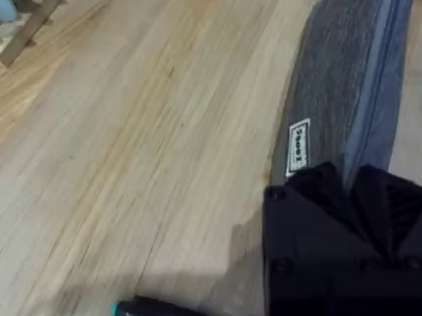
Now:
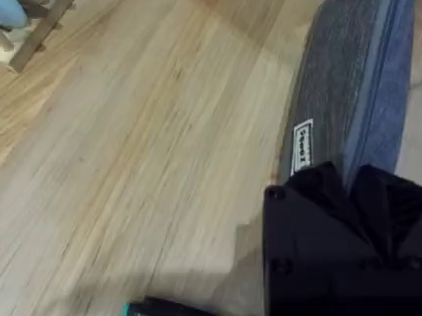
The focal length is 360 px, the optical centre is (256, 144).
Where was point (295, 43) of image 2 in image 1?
[288, 44]
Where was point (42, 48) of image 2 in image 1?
[32, 44]
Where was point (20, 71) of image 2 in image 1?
[8, 66]
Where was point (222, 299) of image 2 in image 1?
[217, 299]
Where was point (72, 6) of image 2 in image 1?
[63, 2]
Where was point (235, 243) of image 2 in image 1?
[226, 242]
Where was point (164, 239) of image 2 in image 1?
[154, 238]
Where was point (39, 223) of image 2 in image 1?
[26, 221]
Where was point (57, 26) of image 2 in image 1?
[48, 21]
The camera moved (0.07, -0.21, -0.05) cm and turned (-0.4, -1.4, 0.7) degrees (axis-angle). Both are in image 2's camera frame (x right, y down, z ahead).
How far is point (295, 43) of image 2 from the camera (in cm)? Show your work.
Match in image 1: (288, 44)
Lens distortion: small
Without the rotation = (288, 44) rotated by (0.4, 1.4, -0.7) degrees = (296, 41)
Disparity in y = 41 - 43 = -2 px, too small to triangulate
Depth by eye ≈ 32.4 cm
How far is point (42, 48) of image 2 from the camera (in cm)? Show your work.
Match in image 1: (32, 44)
Lens distortion: small
Without the rotation = (32, 44) rotated by (0.4, 1.4, -0.7) degrees = (42, 45)
Disparity in y = 45 - 48 = -3 px, too small to triangulate
Depth by eye ≈ 29.9 cm
